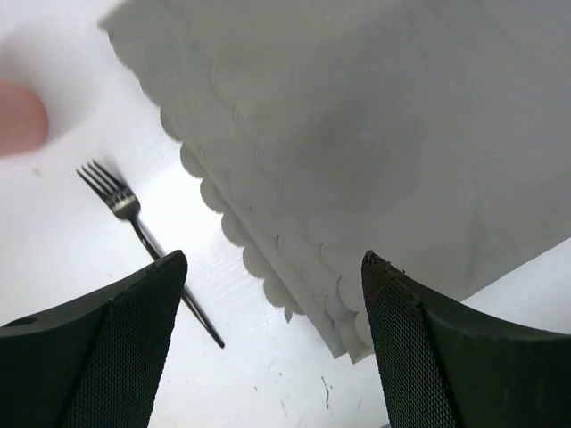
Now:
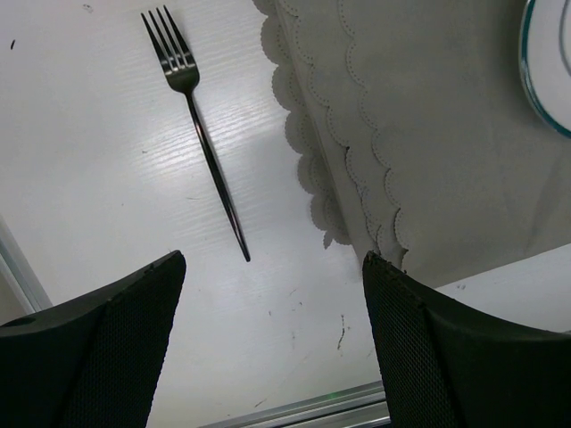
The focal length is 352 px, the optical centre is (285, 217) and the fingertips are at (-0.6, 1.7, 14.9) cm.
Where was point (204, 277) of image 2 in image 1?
[188, 368]
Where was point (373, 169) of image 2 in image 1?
[307, 249]
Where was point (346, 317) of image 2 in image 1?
[326, 378]
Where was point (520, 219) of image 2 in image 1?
[455, 261]
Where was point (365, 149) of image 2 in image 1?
[294, 234]
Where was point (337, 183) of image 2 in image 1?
[277, 269]
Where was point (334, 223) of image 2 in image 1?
[289, 299]
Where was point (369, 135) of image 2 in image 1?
[295, 221]
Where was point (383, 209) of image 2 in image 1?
[326, 281]
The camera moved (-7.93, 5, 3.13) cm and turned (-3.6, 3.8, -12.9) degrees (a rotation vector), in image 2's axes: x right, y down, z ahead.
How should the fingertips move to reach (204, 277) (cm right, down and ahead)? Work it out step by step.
Same point in image 1: (188, 368)
Lens distortion: small
With the camera's turn undone = (188, 368) rotated by (3.6, -3.8, 12.9) degrees = (136, 318)
Disparity in x = 136 − 204 = -68 px
Pixels from centre = 136 − 285 = -149 px
Depth = (focal length × move right − pixels from centre × move ahead) / disparity = (352 × (-7.93) − (-149) × 3.13) / (-68) = (-2791.36 − (-466.37)) / (-68) = -2324.99 / (-68) = 34.2 cm
Right of the camera = (x − centre x) × depth / focal length = (204 − 285) × 34.2 / 352 = -7.9 cm
Down from the camera = (y − centre y) × depth / focal length = (277 − 217) × 34.2 / 352 = 5.8 cm
Offset = (right, down, depth) − fingertips = (-7.9, 5.8, 34.2) − (-0.6, 1.7, 14.9) = (-7.3, 4.1, 19.3) cm
Would the fingertips close on that exact spot? no
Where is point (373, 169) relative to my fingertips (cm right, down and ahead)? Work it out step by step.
Same point in image 1: (307, 249)
Lens distortion: small
With the camera's turn undone = (307, 249) rotated by (3.6, -3.8, 12.9) degrees = (279, 228)
Disparity in x = 279 − 373 = -94 px
Pixels from centre = 279 − 285 = -6 px
Depth = (focal length × move right − pixels from centre × move ahead) / disparity = (352 × (-7.93) − (-6) × 3.13) / (-94) = (-2791.36 − (-18.78)) / (-94) = -2772.58 / (-94) = 29.5 cm
Right of the camera = (x − centre x) × depth / focal length = (373 − 285) × 29.5 / 352 = 7.4 cm
Down from the camera = (y − centre y) × depth / focal length = (169 − 217) × 29.5 / 352 = -4.0 cm
Offset = (right, down, depth) − fingertips = (7.4, -4.0, 29.5) − (-0.6, 1.7, 14.9) = (8.0, -5.7, 14.6) cm
Would the fingertips close on that exact spot? no
